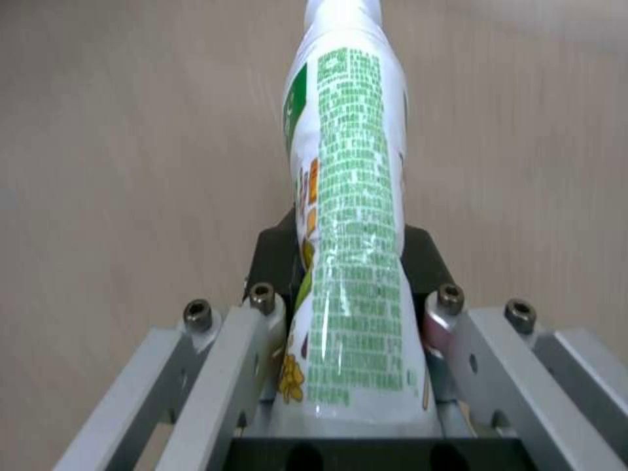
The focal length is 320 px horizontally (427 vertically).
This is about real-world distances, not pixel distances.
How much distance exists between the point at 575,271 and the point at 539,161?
0.13 m

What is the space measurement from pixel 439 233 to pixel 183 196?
0.773 ft

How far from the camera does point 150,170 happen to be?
12.12 inches

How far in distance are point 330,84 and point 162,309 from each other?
0.593ft

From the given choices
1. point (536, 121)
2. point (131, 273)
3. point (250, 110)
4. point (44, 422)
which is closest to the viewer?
point (44, 422)

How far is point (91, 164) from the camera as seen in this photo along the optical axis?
1.005 ft

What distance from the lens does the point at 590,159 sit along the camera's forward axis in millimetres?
381

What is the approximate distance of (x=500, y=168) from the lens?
1.164ft

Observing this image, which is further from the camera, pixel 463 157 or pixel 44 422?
pixel 463 157

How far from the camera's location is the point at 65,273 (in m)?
0.24

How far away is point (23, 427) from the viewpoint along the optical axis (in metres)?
0.18

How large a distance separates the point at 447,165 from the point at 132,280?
31.5 cm

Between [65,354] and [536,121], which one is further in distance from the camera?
[536,121]

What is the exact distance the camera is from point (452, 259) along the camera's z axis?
276mm

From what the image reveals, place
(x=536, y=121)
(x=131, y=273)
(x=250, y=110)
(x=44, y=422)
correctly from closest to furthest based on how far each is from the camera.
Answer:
(x=44, y=422)
(x=131, y=273)
(x=250, y=110)
(x=536, y=121)

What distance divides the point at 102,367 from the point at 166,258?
7.3cm

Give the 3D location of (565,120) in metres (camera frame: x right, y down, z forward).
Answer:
(0.340, -0.119, 0.428)

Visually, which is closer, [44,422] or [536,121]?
[44,422]

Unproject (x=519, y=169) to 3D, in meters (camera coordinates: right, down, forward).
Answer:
(0.231, -0.058, 0.358)

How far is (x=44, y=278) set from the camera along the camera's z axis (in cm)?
23.6

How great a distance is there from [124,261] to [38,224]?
0.275ft

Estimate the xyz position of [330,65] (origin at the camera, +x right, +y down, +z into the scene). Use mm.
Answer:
(6, -48, 118)

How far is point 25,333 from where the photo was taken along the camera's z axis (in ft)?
0.70
